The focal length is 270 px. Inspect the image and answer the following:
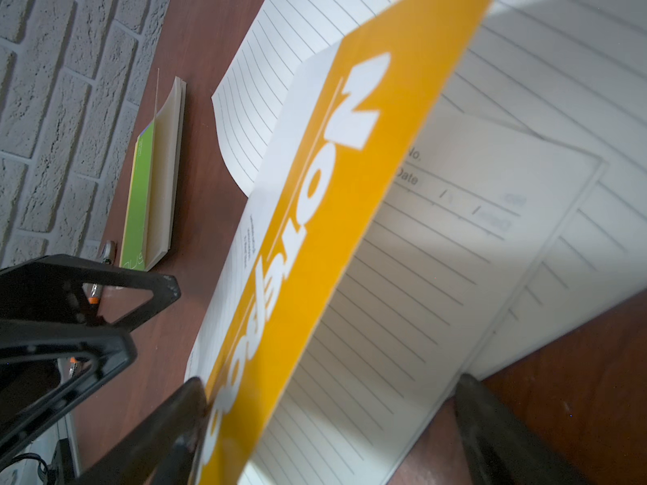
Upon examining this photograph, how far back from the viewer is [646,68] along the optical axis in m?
0.068

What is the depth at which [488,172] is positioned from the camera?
0.090 meters

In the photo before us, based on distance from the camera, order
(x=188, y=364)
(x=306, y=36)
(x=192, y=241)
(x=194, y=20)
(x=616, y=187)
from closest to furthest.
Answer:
1. (x=616, y=187)
2. (x=306, y=36)
3. (x=188, y=364)
4. (x=192, y=241)
5. (x=194, y=20)

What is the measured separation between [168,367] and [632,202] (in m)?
0.281

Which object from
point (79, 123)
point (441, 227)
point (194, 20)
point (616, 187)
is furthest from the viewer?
point (79, 123)

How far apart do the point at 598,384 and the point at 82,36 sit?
738mm

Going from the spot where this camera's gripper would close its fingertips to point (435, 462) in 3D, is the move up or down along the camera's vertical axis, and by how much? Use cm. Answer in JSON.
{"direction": "down", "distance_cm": 2.0}

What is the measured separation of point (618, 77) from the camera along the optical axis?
0.235 feet

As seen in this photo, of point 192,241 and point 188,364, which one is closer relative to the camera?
point 188,364

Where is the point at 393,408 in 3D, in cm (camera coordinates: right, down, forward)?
(2.7, 5.8, 10.2)

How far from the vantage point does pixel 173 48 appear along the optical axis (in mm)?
362

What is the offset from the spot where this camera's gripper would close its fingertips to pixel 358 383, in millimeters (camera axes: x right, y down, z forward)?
(10, 5, 18)

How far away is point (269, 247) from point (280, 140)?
7.8 centimetres

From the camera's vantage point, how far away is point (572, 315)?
0.072 metres

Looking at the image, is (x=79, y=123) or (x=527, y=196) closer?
(x=527, y=196)

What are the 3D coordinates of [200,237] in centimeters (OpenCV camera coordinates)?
(-9.8, -0.4, 22.3)

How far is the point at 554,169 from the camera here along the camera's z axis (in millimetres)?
79

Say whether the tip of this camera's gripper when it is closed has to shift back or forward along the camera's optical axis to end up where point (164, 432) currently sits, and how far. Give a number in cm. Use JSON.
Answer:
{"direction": "back", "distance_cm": 2.1}

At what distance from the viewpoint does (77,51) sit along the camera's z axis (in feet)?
1.581

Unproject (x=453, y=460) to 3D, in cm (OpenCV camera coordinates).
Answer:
(4.3, 6.7, 8.8)

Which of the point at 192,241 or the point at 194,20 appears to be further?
the point at 194,20

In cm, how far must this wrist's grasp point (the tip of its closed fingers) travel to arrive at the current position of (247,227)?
10.8

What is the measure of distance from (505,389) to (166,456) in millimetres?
100

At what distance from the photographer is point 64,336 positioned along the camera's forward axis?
12.4cm

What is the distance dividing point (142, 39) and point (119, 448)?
27.46 inches

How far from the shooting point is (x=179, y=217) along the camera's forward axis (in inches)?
10.15
